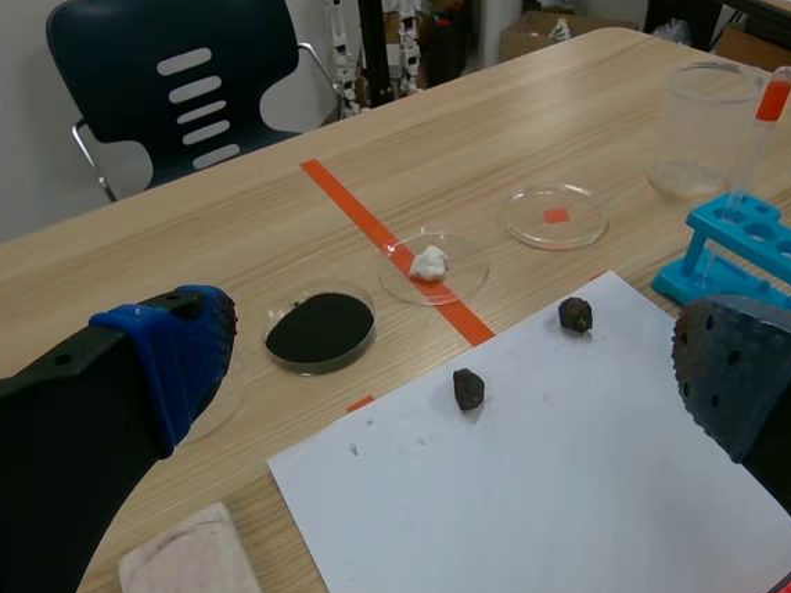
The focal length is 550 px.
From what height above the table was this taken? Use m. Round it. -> around 0.31 m
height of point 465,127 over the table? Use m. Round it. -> around 0.00 m
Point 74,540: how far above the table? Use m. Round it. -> around 0.23 m
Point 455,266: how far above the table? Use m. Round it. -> around 0.00 m
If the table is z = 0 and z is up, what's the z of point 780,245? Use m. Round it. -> around 0.07 m
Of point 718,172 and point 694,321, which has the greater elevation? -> point 694,321
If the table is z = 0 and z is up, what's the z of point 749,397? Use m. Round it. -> around 0.23 m
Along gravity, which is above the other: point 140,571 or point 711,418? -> point 711,418
